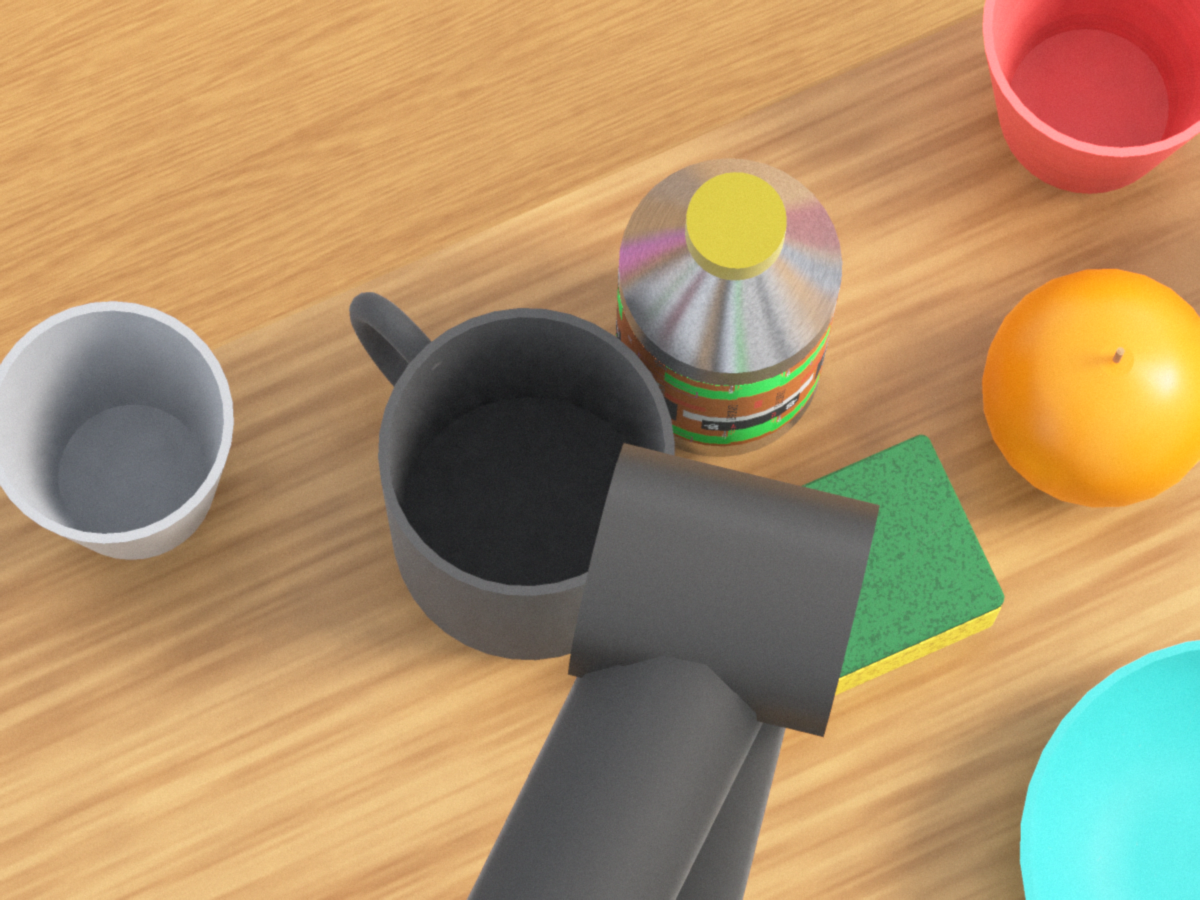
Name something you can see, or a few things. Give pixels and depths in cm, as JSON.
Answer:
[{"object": "mug", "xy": [504, 464], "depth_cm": 139.5}, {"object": "cup", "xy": [114, 428], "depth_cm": 139.7}]

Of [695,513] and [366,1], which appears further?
[366,1]

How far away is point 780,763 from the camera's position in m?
1.376

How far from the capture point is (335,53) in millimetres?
2272

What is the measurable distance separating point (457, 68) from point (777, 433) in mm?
910

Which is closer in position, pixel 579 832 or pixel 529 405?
pixel 579 832

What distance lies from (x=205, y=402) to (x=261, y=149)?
3.001 feet

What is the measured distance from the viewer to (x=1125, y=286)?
1.350 m

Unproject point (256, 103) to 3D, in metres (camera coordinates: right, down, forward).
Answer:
(-0.185, -0.186, 2.265)

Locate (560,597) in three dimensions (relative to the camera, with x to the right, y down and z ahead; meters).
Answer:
(-0.012, 0.045, 1.292)

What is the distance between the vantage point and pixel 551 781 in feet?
3.241

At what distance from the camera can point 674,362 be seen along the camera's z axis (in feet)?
4.270

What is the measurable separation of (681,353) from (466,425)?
0.416 ft

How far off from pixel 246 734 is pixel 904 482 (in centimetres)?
23.0

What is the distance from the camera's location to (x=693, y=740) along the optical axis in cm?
98.2

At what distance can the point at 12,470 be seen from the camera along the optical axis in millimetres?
1332

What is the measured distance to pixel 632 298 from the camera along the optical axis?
1.298 m

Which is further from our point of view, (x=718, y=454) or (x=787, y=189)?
(x=718, y=454)
